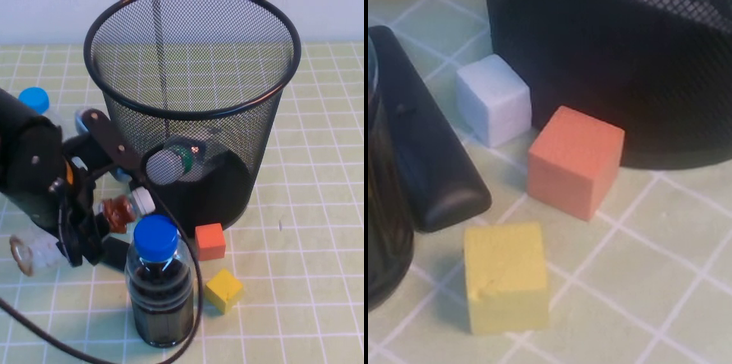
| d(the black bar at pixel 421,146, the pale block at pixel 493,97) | 1.7 in |
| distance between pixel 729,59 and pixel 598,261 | 4.4 in |
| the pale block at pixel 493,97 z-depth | 15.2 in |
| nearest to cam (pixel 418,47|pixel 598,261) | Pixel 598,261 |
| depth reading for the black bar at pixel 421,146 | 15.1 in |
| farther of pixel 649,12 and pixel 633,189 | Pixel 633,189 |
